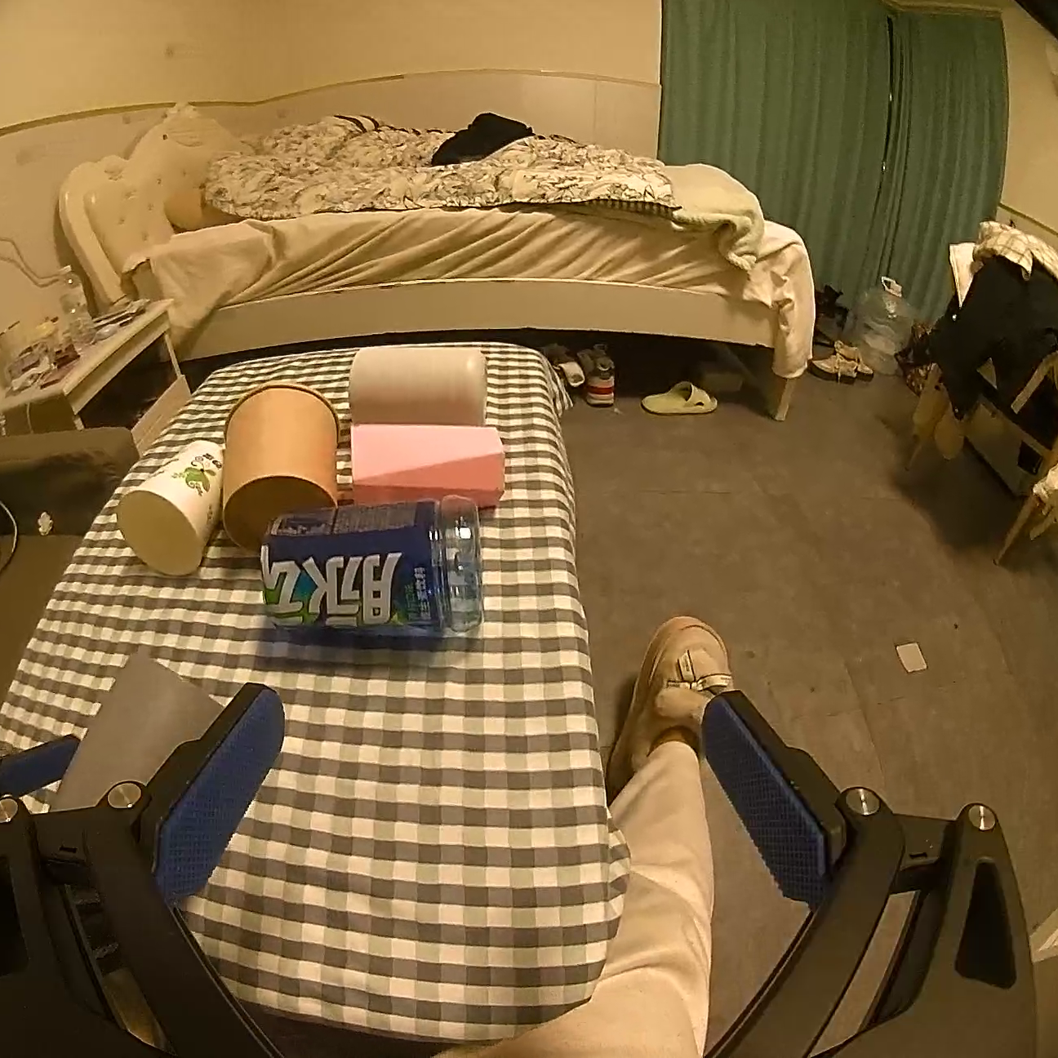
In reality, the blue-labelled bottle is 6 centimeters wide.
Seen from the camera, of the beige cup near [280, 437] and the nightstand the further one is the nightstand.
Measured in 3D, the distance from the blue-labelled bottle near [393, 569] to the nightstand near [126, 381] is 134 centimeters.
